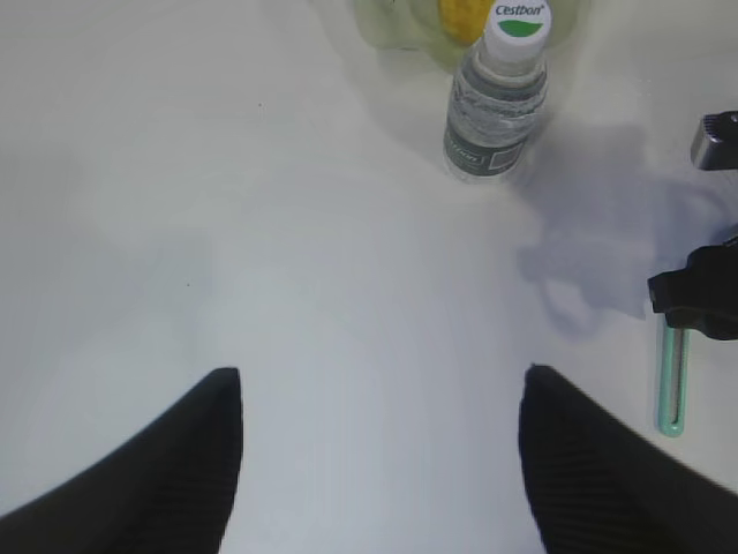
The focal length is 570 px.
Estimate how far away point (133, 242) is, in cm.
47.0
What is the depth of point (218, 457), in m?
0.104
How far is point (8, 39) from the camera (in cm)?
52.1
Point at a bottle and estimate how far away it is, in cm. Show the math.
Pixel: (498, 89)
Opposite edges: (453, 80), (543, 98)
Apparent span = √((543 - 453)² + (98 - 80)²) = 92 px
Real span ≈ 5.6 cm
Distance from the camera = focal length × real span / apparent span = 570 × 5.6 / 92 = 34.7 cm
